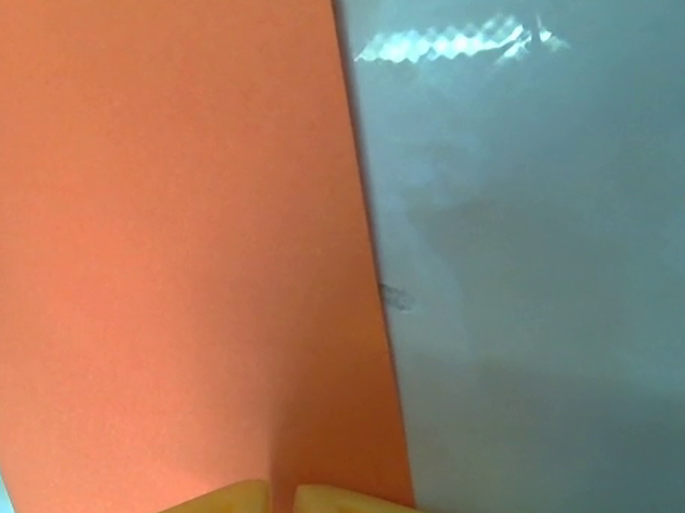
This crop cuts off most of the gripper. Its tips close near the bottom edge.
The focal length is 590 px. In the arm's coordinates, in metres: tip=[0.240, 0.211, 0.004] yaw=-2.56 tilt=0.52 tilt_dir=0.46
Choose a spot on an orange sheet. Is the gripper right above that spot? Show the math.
Orange sheet: at (111, 103)
Where the gripper would land: (292, 506)
Error right in the image: about -0.024 m
Error up in the image: about 0.061 m
Image right, in the arm's axes = (cos(yaw), sin(yaw)) = (cos(-2.56), sin(-2.56)) = (-0.836, -0.549)
Image up, in the arm's axes = (-sin(yaw), cos(yaw)) = (0.549, -0.836)
Move = error right * image right + error up * image up = -0.024 * (-0.836, -0.549) + 0.061 * (0.549, -0.836) = (0.054, -0.038) m
New position = tip + move = (0.240, 0.211) + (0.054, -0.038) = (0.294, 0.173) m
Distance to move = sqrt(0.054^2 + (-0.038)^2) = 0.066 m
Lined up (within 0.02 m)? 0.066 >= 0.02, so no
